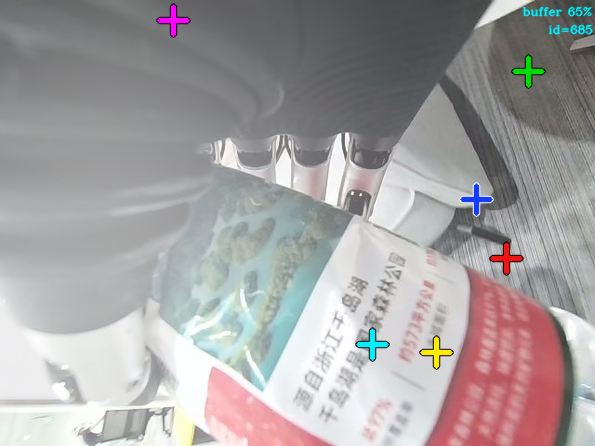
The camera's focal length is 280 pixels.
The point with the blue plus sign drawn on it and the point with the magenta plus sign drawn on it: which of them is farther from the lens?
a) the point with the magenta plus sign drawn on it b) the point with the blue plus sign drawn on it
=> b
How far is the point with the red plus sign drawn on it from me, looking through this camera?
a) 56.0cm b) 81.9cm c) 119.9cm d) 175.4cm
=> a
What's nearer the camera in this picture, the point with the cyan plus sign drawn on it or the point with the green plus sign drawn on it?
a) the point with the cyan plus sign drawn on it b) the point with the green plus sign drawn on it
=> a
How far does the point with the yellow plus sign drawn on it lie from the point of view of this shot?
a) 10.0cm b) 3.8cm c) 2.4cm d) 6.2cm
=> d
